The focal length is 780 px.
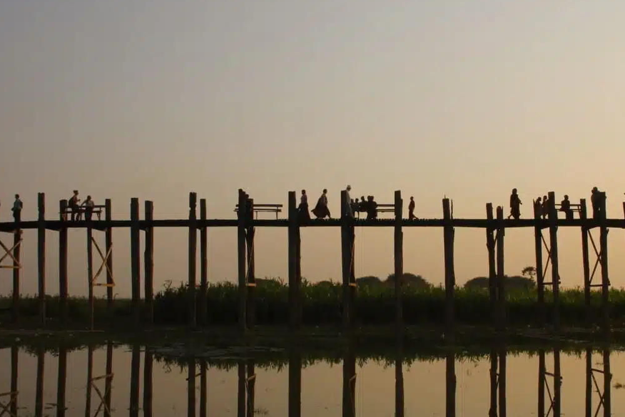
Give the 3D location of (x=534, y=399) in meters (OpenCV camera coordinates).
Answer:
(3.89, 3.35, 13.38)

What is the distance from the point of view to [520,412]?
1227 centimetres

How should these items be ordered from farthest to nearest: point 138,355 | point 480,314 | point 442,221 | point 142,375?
point 480,314
point 442,221
point 138,355
point 142,375

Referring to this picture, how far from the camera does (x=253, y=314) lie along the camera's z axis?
1023 inches

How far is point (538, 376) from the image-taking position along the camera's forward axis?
16.1 m

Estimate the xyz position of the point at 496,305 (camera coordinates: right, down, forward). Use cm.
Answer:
(593, 311, 2482)

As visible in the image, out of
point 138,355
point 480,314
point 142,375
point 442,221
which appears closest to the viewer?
point 142,375

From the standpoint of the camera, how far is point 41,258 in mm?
26189

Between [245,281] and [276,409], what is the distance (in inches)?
472

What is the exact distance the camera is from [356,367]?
1791cm

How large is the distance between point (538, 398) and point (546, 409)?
0.98m

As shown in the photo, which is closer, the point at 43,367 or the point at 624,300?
the point at 43,367

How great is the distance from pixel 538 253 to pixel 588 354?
6474 millimetres

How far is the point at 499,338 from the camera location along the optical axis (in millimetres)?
23310

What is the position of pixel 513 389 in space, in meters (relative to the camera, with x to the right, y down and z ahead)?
(3.82, 3.45, 14.57)

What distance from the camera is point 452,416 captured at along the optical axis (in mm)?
12013

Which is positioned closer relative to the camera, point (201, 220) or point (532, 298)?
point (201, 220)

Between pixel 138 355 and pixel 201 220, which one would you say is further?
pixel 201 220

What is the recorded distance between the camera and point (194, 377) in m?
16.2

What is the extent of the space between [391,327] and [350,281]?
3.01 meters

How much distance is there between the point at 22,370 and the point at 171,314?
13656mm

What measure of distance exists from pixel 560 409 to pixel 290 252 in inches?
504

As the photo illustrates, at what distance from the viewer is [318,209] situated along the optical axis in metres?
24.4
